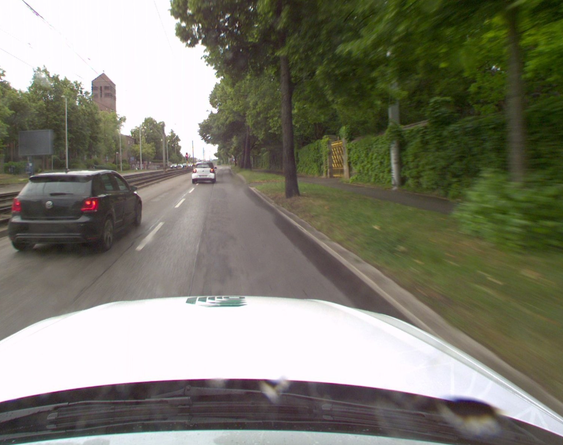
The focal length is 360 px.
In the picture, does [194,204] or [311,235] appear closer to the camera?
[311,235]

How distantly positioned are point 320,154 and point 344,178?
4.93 metres

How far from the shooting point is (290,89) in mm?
12126

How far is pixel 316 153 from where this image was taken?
2724 cm

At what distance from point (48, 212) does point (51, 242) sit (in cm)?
42

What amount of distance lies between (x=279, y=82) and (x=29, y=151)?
35.9 m

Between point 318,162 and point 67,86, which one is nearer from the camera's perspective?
point 318,162

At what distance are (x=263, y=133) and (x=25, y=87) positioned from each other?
3665 centimetres

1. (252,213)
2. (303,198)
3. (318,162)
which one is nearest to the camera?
(252,213)

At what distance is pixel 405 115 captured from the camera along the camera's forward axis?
17985 mm

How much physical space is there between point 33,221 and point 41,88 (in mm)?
49431

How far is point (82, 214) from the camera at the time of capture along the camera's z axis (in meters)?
4.99

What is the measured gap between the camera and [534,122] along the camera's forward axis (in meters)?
9.53

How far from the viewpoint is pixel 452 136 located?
41.0 ft

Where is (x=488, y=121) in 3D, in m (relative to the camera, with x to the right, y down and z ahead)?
(5.54, -2.80, 10.88)

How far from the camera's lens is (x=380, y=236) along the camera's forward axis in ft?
21.6

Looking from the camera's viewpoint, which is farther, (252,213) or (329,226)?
(252,213)

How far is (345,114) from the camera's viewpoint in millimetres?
19442

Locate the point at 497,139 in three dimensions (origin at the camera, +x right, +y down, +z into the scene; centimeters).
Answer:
(564, -228, 1077)

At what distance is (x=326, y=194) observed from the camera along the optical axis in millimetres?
12731

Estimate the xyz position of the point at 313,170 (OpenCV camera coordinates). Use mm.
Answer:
(2280, -3990, 28728)

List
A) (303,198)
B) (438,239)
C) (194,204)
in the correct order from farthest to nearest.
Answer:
(194,204)
(303,198)
(438,239)

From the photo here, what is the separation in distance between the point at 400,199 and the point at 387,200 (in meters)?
0.88
